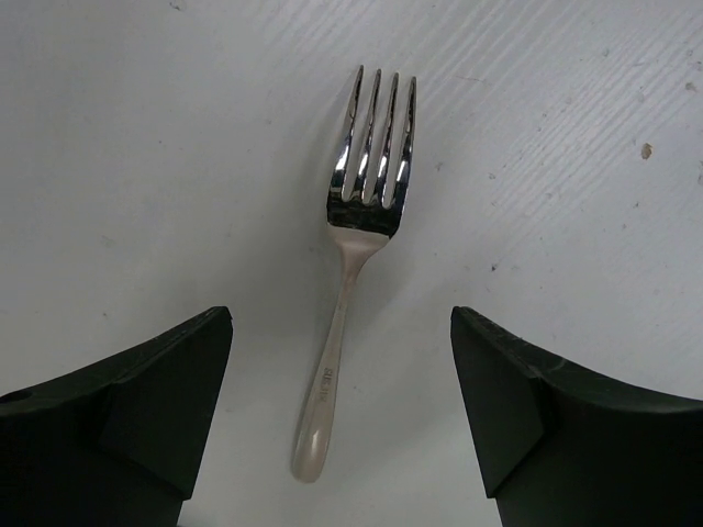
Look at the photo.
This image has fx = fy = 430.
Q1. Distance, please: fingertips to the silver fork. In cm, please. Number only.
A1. 3.7

